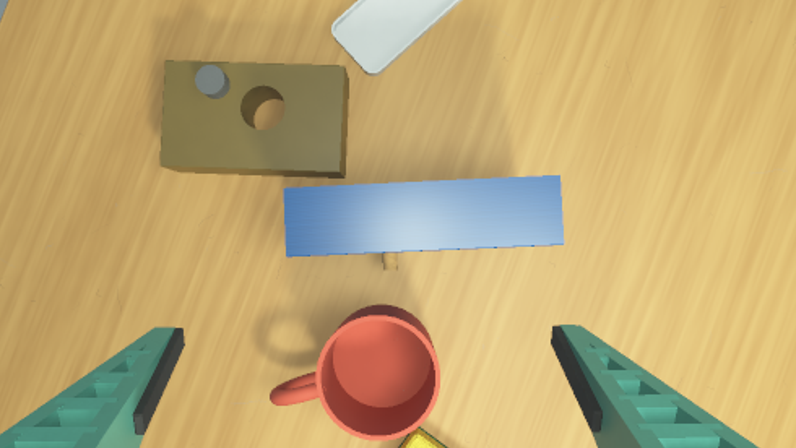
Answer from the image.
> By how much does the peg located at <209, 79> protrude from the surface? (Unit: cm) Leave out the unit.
1.5
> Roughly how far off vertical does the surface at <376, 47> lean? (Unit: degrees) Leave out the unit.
90
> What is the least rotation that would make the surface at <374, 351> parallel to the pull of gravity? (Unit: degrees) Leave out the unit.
90
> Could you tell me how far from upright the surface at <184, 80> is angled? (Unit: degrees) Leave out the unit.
90
